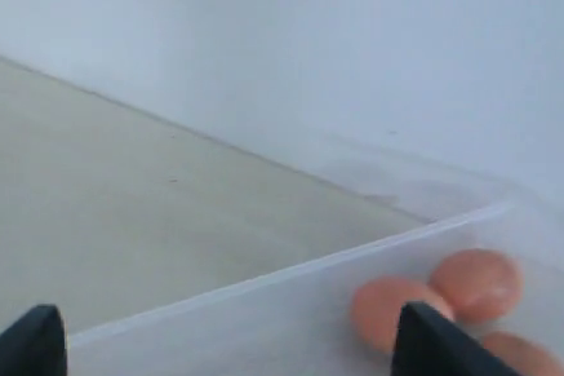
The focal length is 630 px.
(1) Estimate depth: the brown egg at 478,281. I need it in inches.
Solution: The depth is 14.6 inches.
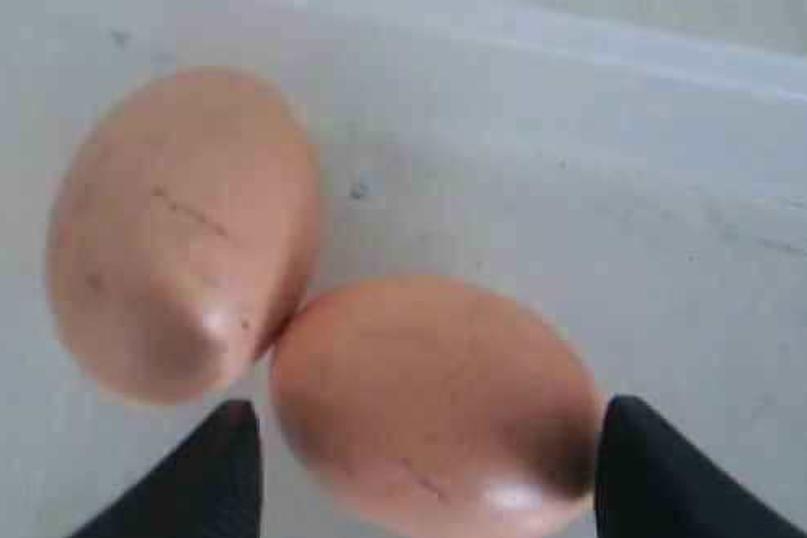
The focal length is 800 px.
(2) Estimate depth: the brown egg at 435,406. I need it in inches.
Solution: The depth is 4.6 inches.
